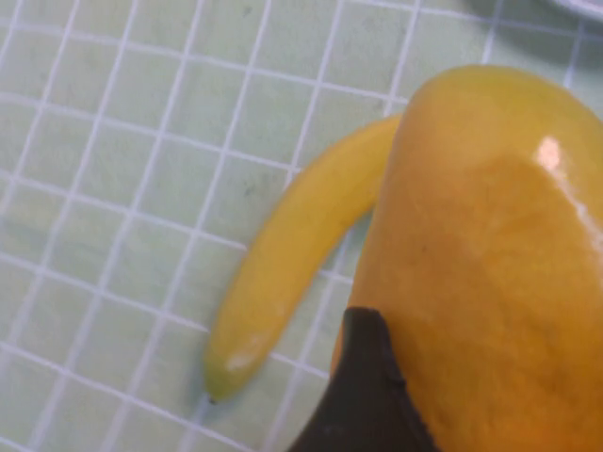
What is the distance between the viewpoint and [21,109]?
0.347 metres

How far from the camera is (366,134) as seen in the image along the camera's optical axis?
10.64 inches

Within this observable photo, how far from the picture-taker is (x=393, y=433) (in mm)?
65

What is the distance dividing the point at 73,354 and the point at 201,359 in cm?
7.4

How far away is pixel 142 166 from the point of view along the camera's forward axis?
1.060 ft

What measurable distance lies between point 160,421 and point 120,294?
7.2 centimetres

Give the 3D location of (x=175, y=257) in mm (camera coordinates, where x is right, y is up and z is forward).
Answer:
(-67, -13, 311)

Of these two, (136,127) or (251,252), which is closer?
(251,252)

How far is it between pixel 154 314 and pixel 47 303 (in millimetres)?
65

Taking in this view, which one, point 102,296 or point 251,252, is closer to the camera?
point 251,252

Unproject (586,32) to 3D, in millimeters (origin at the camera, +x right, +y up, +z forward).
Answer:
(139, 97, 276)

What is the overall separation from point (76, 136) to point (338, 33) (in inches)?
6.38

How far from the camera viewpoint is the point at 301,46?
1.026 feet

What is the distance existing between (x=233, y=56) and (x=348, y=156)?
0.340 feet

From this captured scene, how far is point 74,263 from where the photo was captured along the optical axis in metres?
0.323

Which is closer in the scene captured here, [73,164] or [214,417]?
[214,417]

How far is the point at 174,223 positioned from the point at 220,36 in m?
0.110

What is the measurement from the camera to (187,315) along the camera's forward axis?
0.997ft

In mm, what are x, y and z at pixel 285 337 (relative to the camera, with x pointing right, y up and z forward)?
(-7, -53, 291)

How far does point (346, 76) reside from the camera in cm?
30.3

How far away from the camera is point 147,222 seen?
31.7 centimetres
